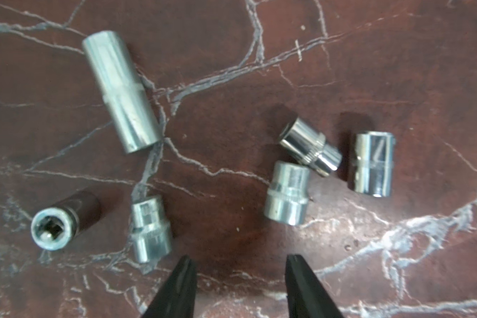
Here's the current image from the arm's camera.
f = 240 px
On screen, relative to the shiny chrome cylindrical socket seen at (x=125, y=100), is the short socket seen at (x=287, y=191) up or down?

Down.

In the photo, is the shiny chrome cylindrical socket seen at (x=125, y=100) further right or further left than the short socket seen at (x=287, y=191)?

Left.

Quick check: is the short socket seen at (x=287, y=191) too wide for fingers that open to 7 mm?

Yes.

